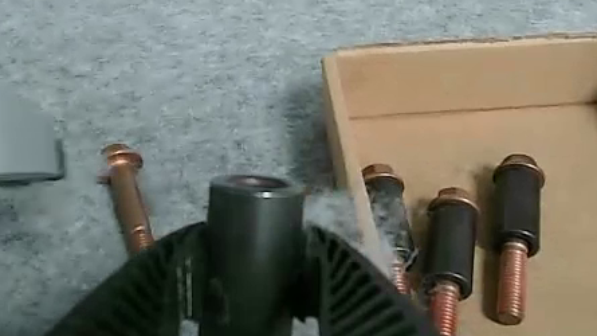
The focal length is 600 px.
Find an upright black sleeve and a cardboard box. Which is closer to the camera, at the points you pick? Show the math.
Upright black sleeve: at (247, 277), depth ≈ 11.7 cm
Cardboard box: at (470, 77), depth ≈ 28.3 cm
Comparison: 11.7 < 28.3
Closer to the camera: upright black sleeve
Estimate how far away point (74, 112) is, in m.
0.296
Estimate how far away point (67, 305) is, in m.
0.218
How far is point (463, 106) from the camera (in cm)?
29.4
